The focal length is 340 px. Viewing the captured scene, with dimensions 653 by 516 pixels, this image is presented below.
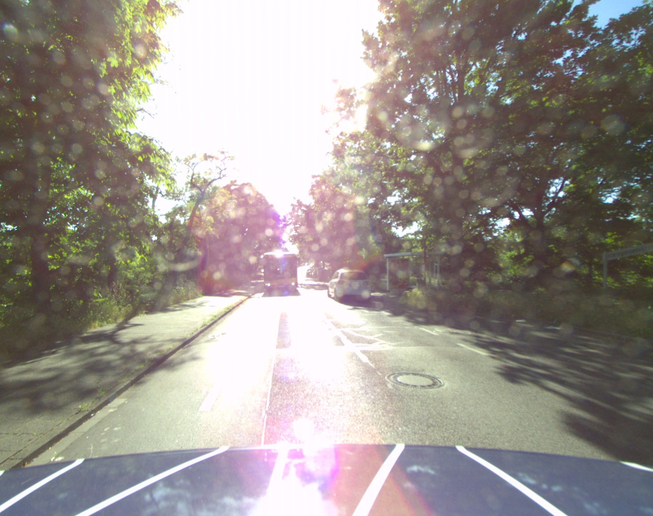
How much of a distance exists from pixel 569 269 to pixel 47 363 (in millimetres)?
24996

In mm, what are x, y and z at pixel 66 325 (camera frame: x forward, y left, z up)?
(7618, 6444, -1656)

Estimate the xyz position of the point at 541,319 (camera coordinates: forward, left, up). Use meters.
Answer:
(10.33, -5.90, -1.74)

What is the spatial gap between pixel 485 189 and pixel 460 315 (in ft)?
43.3

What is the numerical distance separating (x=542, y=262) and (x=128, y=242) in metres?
22.3

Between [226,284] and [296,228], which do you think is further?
[296,228]

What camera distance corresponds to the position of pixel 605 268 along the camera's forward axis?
19.4 m

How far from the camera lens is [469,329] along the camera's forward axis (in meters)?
9.99

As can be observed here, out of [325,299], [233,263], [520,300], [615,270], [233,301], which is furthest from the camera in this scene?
[233,263]

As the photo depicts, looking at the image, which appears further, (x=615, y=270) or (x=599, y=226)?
(x=615, y=270)

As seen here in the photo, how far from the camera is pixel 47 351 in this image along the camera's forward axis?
6192mm

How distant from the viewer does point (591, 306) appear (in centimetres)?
986

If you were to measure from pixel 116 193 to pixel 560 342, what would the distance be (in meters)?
10.8

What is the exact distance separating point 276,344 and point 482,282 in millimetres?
21727

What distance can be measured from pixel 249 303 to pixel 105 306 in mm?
7904

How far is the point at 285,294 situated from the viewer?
22605 millimetres

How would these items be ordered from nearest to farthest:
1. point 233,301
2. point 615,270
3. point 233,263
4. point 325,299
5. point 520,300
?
point 520,300 → point 233,301 → point 325,299 → point 615,270 → point 233,263

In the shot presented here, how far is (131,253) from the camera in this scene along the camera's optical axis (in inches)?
448

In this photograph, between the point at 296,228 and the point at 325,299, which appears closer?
the point at 325,299

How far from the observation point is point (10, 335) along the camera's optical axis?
6058mm

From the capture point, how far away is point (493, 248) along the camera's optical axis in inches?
1313

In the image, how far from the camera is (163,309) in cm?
1320

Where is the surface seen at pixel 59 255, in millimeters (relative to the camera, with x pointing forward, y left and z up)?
(10333, 8918, 98)
